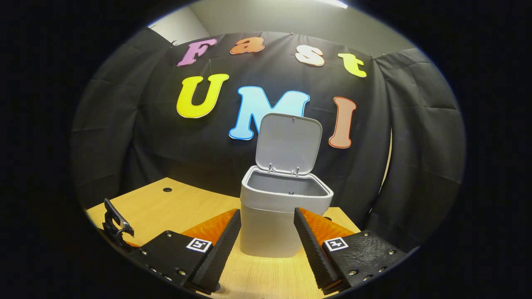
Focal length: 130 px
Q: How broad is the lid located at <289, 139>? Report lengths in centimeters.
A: 18.5 centimetres
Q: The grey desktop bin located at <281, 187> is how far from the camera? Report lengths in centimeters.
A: 41.0 centimetres
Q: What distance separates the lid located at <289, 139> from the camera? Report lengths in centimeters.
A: 38.0 centimetres
